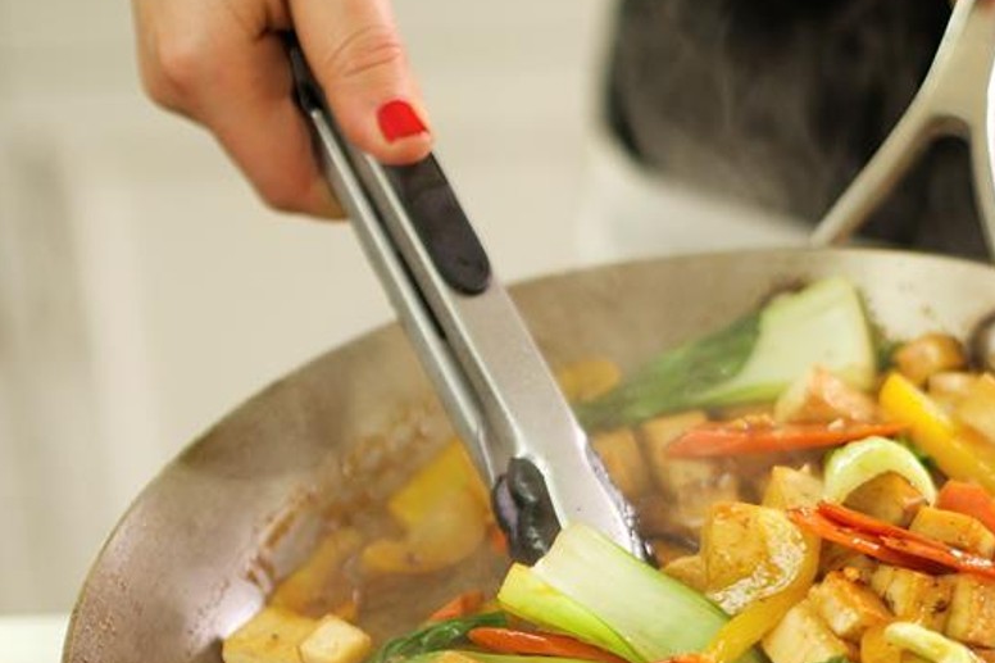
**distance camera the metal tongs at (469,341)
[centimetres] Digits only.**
66.3

